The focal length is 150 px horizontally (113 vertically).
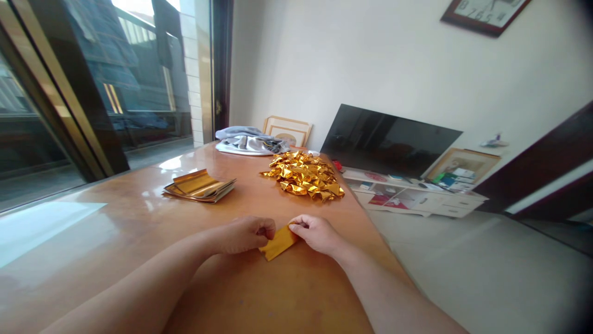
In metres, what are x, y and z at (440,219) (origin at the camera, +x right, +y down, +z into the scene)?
(1.937, 0.868, 2.021)

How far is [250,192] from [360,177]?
1290mm

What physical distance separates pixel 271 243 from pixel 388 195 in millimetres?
2083

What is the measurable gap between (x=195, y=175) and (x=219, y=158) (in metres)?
0.974

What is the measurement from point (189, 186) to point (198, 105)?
1.247m

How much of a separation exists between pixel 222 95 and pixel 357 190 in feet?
5.521

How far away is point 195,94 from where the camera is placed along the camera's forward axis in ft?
3.889

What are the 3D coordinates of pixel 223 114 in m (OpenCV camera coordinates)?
(-0.640, -0.648, 1.263)

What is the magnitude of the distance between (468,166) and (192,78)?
330.8cm

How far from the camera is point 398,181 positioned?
167.8 cm

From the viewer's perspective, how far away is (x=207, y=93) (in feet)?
3.688

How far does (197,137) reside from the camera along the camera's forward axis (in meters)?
1.416

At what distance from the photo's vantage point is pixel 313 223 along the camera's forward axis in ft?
1.056

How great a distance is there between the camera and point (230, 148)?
33.10 inches

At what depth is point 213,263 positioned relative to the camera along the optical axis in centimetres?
26.6

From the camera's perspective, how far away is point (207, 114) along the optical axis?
1233mm

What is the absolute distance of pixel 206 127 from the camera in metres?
1.307

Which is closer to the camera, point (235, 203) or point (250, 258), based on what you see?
point (250, 258)

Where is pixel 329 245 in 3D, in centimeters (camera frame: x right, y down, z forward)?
(5.9, 18.3, 27.5)
